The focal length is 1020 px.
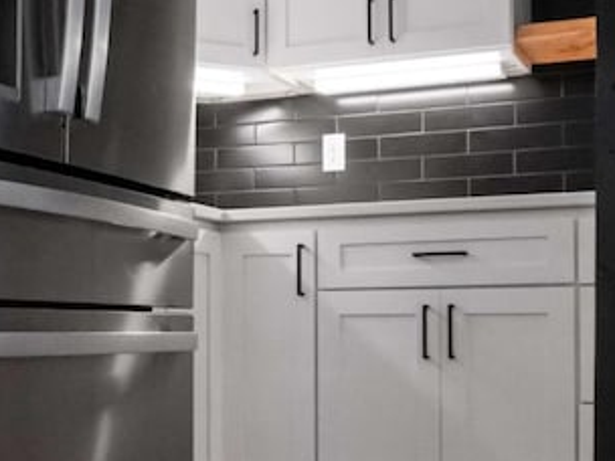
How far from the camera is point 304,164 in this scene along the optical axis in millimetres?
3355

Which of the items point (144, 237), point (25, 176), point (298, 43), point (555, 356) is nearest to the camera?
point (25, 176)

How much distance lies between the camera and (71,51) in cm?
171

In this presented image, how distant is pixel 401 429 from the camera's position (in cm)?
265

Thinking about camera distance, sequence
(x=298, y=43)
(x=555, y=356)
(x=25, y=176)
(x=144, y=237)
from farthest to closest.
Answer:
(x=298, y=43)
(x=555, y=356)
(x=144, y=237)
(x=25, y=176)

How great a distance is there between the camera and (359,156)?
130 inches

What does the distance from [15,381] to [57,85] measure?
0.48 m

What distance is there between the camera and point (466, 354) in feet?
8.52

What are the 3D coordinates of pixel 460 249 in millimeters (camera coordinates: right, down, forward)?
(398, 50, 2629)

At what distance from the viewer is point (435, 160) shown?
3196 mm

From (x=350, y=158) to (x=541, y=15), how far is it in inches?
29.5

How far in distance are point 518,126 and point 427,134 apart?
288 mm

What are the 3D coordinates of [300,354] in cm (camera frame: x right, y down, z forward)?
(-2, 34, 277)

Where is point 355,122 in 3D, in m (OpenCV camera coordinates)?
(0.16, -0.35, 3.31)

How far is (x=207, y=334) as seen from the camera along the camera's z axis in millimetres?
2779

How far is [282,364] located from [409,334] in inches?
14.9

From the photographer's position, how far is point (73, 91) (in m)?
1.72

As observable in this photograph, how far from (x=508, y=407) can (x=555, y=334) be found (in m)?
0.22

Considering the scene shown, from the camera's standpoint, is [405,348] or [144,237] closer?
[144,237]

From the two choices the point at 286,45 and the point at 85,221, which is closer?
the point at 85,221

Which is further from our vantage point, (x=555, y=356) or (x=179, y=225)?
(x=555, y=356)

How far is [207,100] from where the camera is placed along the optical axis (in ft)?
11.4

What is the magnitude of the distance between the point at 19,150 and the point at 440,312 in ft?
4.29
